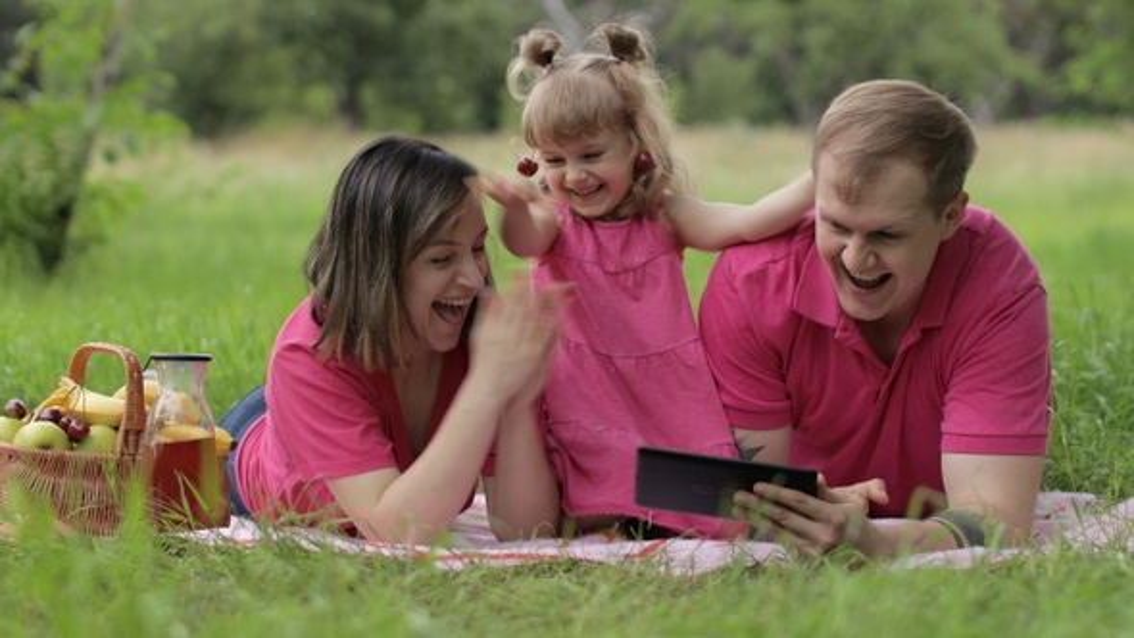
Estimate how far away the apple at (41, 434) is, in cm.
409.6
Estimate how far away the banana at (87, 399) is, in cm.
423.8
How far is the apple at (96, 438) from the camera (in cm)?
414.5
